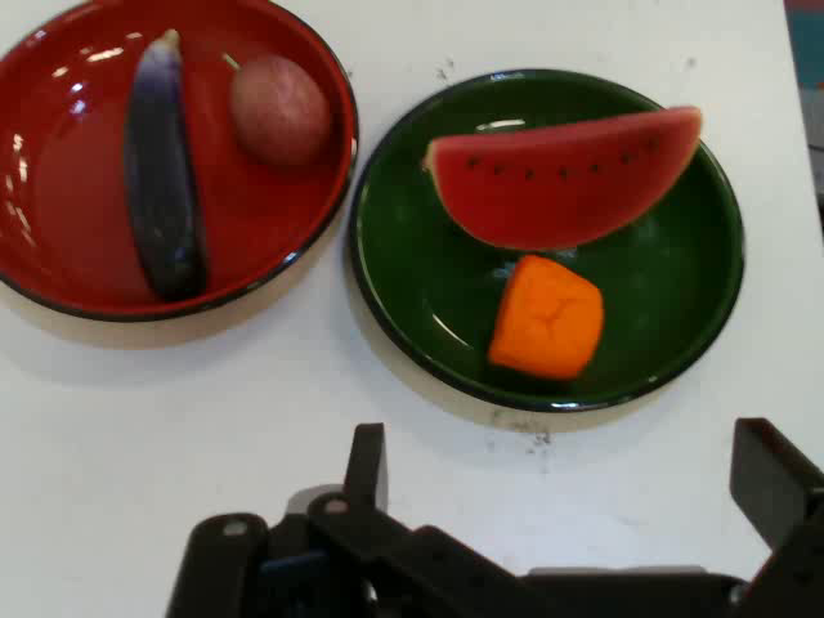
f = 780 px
(1) Measure the width of the purple eggplant from the image. (Unit: centimeters) Use a full sentence.
Solution: The estimated width of the purple eggplant is 3.7 cm.
(2) Am I right that the reddish round fruit is wider than 10 cm?
Solution: nope
(3) need distance the dark green plate at (413, 271) to the red plate at (52, 193)
(Unit: centimeters) Use a full sentence.
Solution: The actual distance between the dark green plate at (413, 271) and the red plate at (52, 193) is close to 23.4 cm.
(4) I'm wondering how far the watermelon slice at (560, 175) is from the orange chunk at (546, 319). (Unit: centimeters) Use a full sentence.
Solution: Taking depth into account, the orange chunk and the watermelon slice are 8.2 cm apart.
